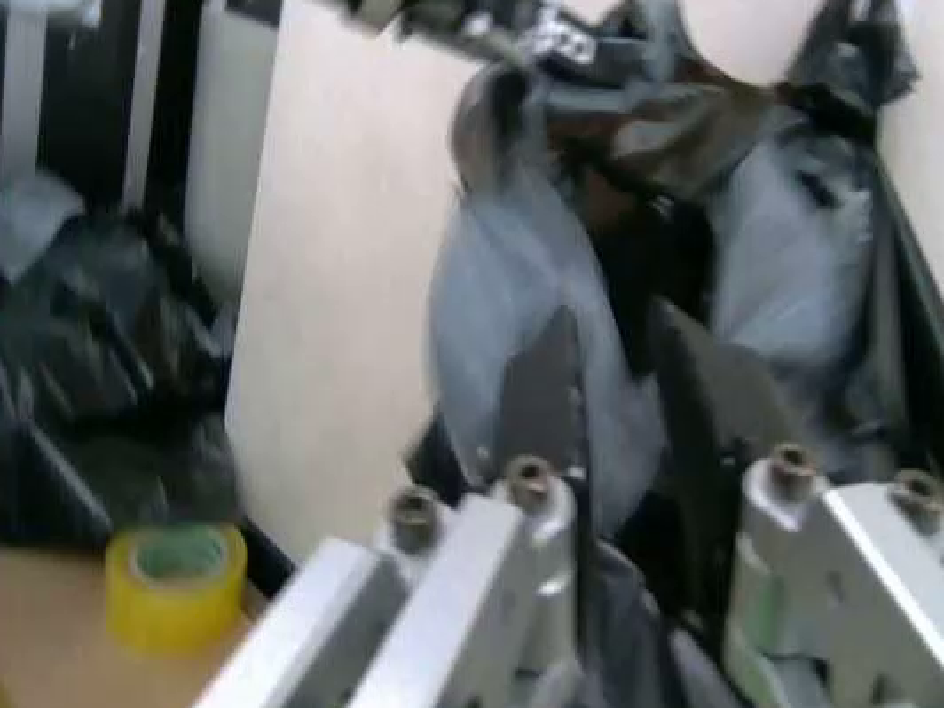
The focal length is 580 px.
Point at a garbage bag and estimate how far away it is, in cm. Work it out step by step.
Location: (109, 350)
Edge pixels: (116, 217), (116, 529)
Apparent span = 529 - 217 = 312 px
Real span ~ 38.7 cm
Depth = focal length * real span / apparent span = 580 * 38.7 / 312 = 71.9 cm
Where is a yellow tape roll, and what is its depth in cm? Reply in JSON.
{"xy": [173, 616], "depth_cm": 55.1}
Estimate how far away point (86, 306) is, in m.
0.733
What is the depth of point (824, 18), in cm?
37.3
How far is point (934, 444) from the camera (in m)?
0.325
